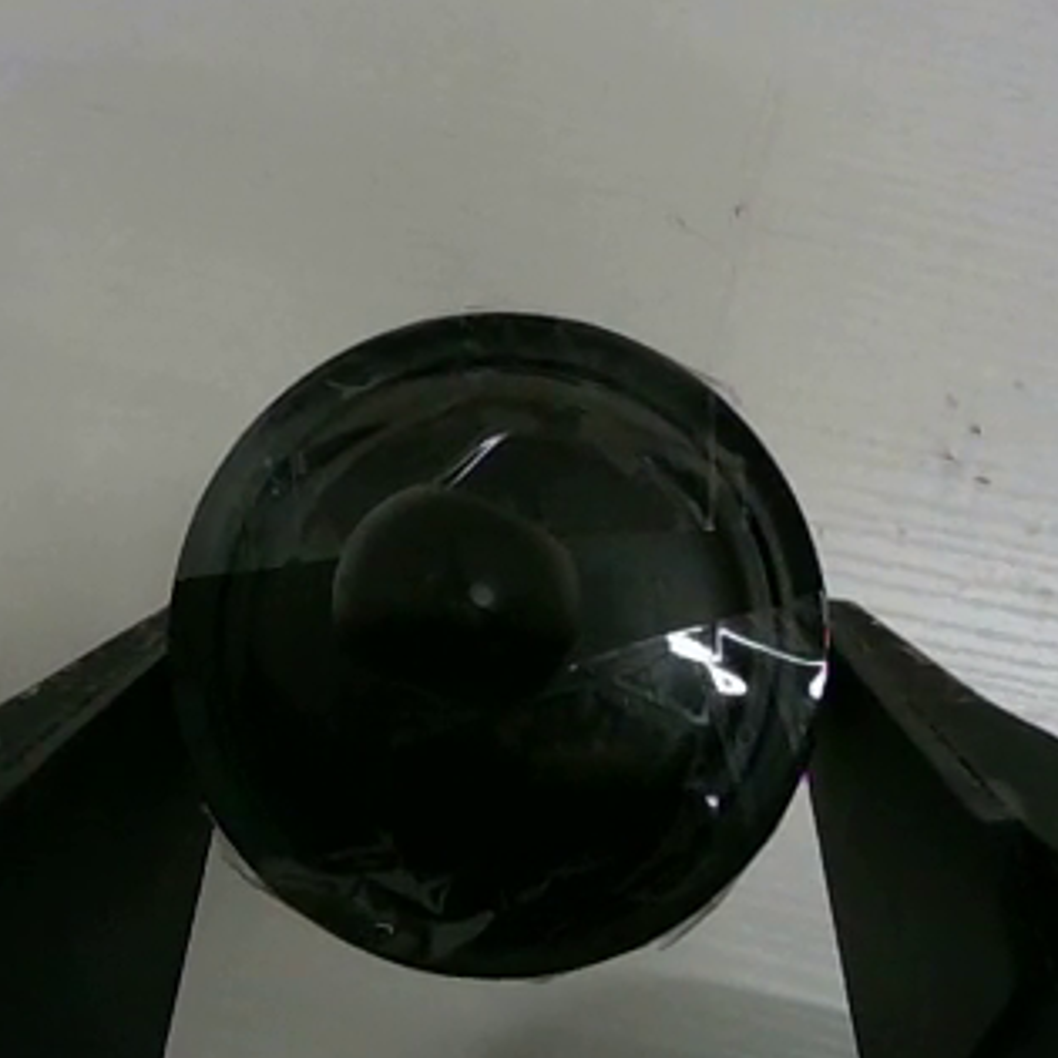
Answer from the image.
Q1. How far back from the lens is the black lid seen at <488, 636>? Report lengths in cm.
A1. 10.4 cm.

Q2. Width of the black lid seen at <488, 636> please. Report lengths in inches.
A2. 2.4 in.

